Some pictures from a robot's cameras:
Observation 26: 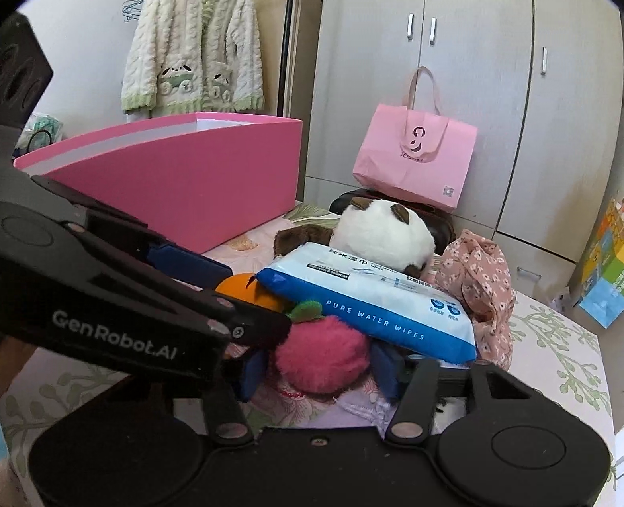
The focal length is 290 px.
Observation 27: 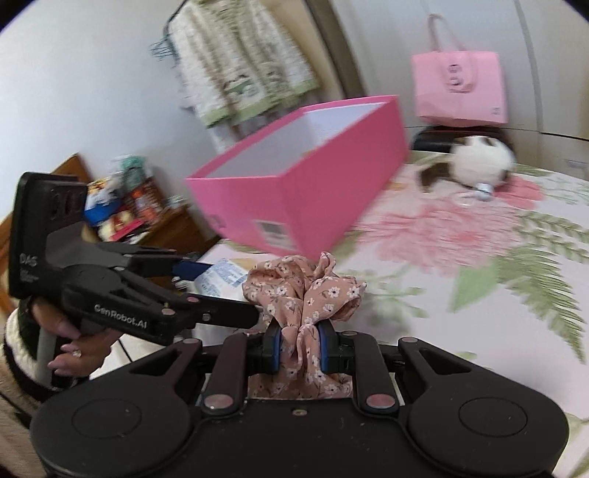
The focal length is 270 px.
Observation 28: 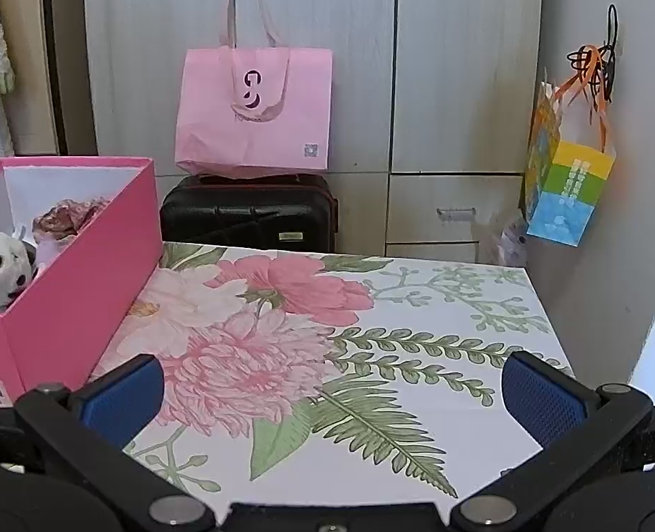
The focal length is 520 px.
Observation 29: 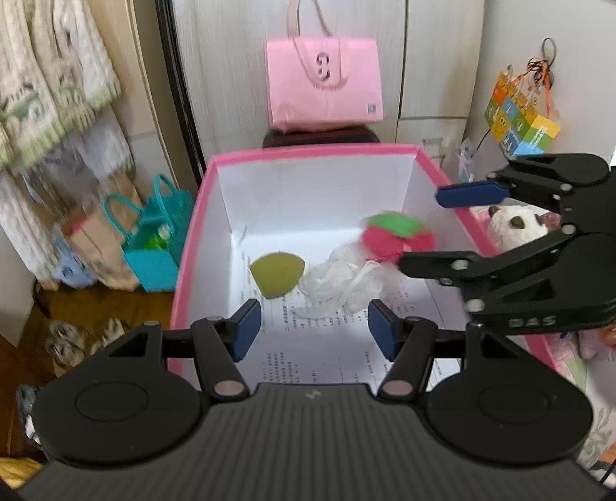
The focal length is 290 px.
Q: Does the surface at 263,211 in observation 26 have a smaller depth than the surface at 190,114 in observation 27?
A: Yes.
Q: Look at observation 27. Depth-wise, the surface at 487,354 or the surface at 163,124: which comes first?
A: surface at 487,354
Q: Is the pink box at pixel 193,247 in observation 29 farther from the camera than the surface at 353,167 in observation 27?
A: No.
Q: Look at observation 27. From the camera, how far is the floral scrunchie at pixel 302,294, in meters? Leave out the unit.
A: 0.141
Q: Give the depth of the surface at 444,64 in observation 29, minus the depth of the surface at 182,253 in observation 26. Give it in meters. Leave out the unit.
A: 0.650
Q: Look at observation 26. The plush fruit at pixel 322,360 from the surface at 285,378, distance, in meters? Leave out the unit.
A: 0.031
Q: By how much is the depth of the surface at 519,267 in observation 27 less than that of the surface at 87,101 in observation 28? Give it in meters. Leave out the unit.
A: 1.114
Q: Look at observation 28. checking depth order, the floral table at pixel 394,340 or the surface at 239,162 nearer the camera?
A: floral table at pixel 394,340
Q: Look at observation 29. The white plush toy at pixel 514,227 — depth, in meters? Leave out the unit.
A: 0.257
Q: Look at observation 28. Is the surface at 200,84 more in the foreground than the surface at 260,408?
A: No.
